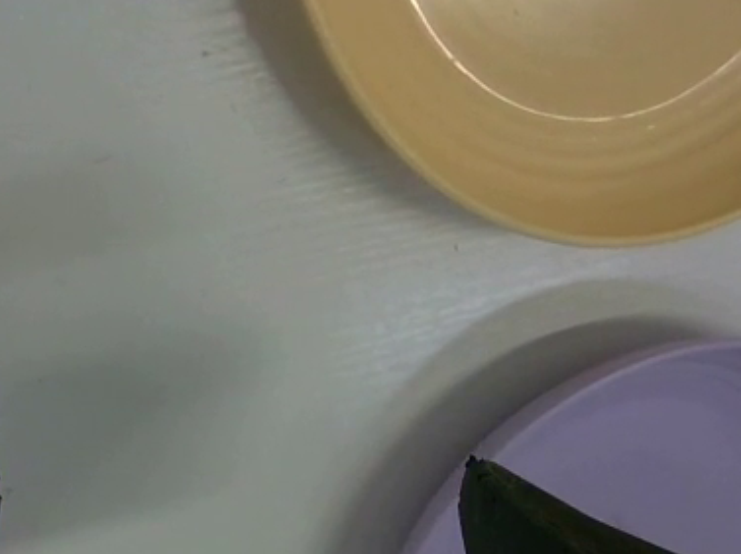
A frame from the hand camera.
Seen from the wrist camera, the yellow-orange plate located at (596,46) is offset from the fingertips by 4 inches to the right.
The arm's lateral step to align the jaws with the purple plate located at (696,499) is 6 inches to the right.
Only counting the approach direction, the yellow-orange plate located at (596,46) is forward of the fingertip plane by 4 inches.
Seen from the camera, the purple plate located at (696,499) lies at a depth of 11 inches.
